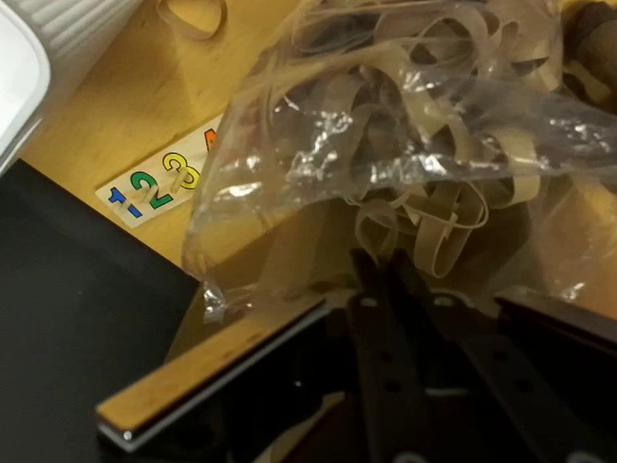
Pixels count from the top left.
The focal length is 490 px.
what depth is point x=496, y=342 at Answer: Close to 10.2cm.
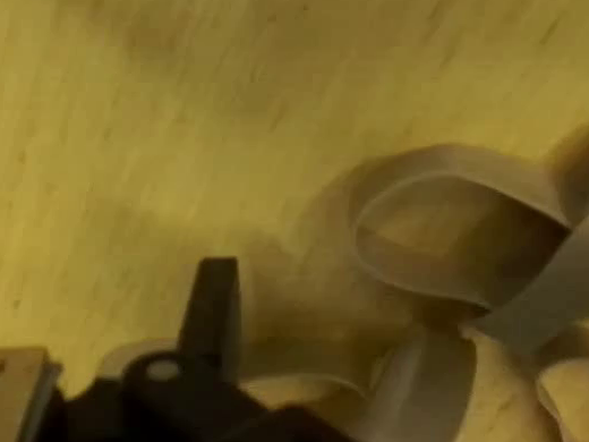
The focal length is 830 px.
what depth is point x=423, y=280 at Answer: Close to 17.7cm.
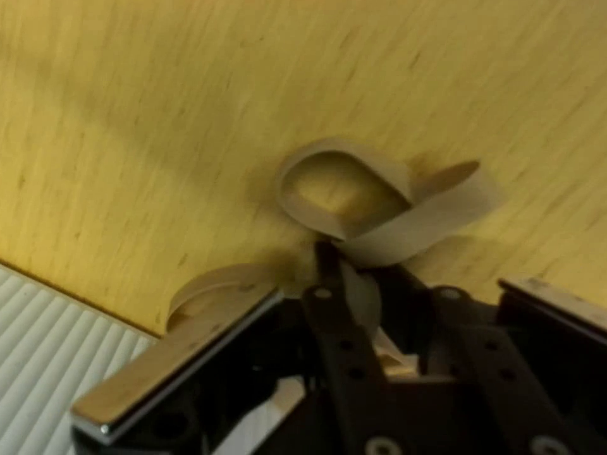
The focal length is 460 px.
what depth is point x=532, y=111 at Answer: Close to 14.0cm.
